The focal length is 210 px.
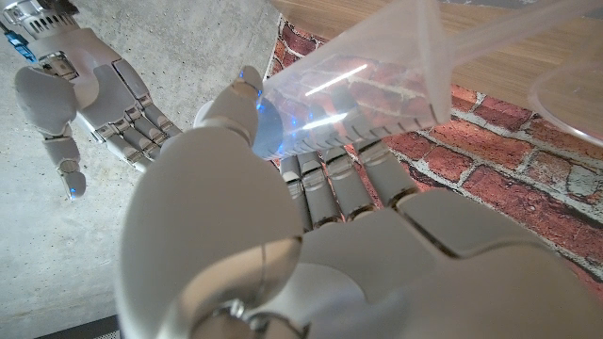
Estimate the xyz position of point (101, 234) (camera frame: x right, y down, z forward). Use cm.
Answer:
(-79.6, 22.3, 85.3)

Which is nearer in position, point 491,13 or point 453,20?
point 491,13

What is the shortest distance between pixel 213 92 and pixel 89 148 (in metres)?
0.437

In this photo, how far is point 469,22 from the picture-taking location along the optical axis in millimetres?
292

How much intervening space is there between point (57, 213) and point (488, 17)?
1205mm

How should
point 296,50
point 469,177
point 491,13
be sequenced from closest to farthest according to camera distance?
point 491,13 → point 469,177 → point 296,50

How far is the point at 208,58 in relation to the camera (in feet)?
2.516

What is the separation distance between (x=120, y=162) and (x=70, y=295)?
2.106 ft

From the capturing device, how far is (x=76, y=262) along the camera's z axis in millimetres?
851

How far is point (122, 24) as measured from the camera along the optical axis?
58.9cm

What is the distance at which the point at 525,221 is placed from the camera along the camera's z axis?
1.183ft

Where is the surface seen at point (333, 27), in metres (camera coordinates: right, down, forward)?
(0.106, -0.394, 0.608)

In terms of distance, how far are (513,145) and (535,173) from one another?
0.199 feet

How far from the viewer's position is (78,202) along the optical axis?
746mm

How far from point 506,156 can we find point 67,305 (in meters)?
1.613

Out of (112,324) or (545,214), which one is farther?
(112,324)

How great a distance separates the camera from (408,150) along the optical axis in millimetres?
531

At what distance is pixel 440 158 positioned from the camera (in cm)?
47.4

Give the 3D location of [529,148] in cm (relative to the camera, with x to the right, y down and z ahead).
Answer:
(43.0, -4.6, 38.6)

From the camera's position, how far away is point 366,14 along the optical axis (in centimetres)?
43.5

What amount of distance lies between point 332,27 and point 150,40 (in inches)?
21.78

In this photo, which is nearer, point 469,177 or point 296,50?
point 469,177

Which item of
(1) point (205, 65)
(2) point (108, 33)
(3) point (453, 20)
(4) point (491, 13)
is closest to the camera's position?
(4) point (491, 13)
